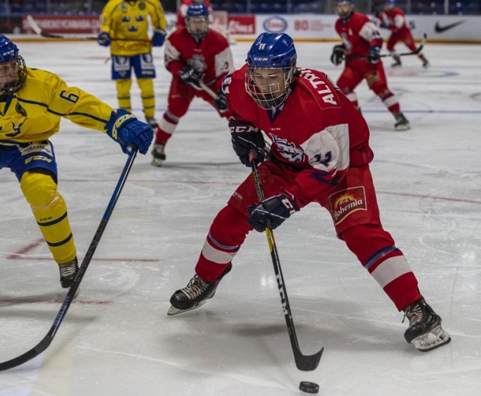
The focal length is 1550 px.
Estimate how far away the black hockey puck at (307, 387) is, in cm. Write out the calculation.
Opposite edges: (299, 385), (319, 389)
Physical size ≈ 5.4 cm
Size in pixels = √((319 - 299)² + (389 - 385)²) = 20 px
Depth = focal length · physical size / size in pixels = 1550 · 5.4 / 20 = 418.5 cm
